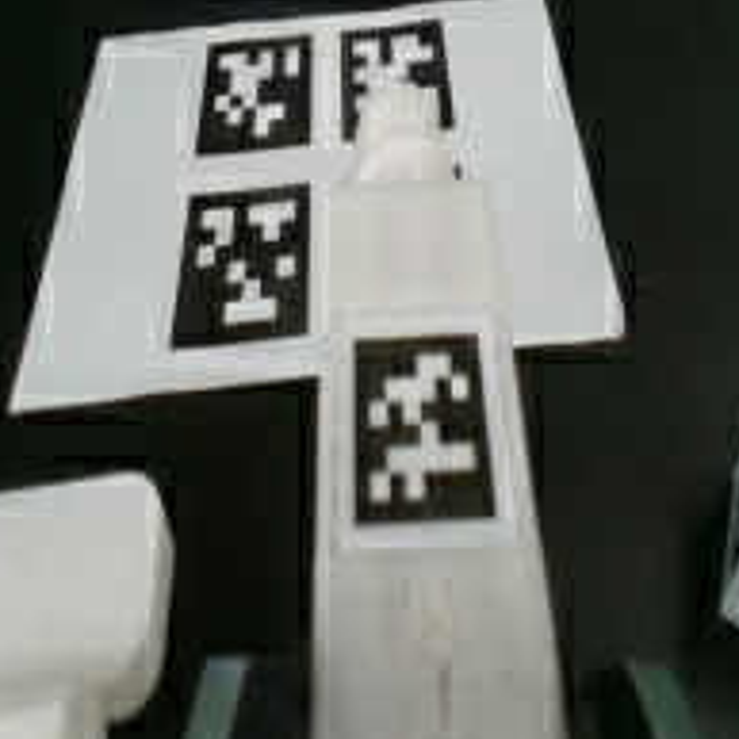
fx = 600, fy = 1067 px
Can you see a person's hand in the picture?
No, there is no hand in view.
Tell me the distance between the spot at [97, 530] and the marker board at pixel [135, 197]. In centimetres, please. Answer in JSON.
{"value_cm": 10.9}
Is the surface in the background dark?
Yes, the background surface is black or very dark.
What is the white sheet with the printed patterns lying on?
A dark surface
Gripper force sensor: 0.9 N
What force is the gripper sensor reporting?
0.9 N
